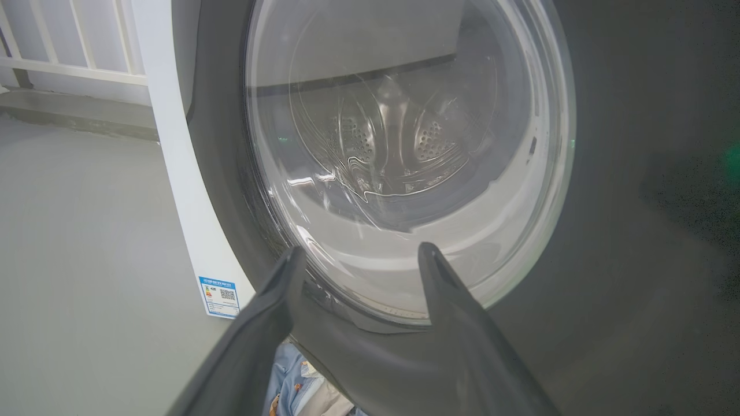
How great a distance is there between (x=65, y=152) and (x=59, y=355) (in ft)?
3.038

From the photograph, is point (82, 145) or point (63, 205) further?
point (82, 145)

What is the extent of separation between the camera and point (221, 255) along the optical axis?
460 millimetres

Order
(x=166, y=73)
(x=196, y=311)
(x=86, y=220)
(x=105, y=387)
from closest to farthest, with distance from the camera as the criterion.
1. (x=166, y=73)
2. (x=105, y=387)
3. (x=196, y=311)
4. (x=86, y=220)

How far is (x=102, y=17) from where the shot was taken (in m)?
1.003

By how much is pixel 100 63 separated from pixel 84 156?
1.332ft

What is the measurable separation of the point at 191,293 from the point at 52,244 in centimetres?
40.4

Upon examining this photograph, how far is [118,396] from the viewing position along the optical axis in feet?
1.426

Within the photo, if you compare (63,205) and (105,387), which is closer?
(105,387)

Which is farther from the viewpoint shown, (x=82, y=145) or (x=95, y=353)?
(x=82, y=145)

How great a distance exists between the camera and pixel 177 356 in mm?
503

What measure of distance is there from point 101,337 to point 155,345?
0.102m

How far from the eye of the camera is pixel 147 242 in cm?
71.9

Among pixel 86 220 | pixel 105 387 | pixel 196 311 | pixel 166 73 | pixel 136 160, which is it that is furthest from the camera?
pixel 136 160

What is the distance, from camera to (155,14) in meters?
0.292

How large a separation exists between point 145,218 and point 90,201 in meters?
0.197

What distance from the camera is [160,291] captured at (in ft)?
1.992

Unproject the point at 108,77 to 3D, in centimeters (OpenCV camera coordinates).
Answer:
(-107.6, -50.7, 113.5)

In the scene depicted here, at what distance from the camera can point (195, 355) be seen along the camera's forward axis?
1.674 ft

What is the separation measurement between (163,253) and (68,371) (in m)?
0.291

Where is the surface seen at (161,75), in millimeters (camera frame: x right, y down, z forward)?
(-239, -143, 321)

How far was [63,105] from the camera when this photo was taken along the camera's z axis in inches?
45.96

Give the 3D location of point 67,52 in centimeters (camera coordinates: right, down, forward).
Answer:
(-120.4, -59.1, 107.2)
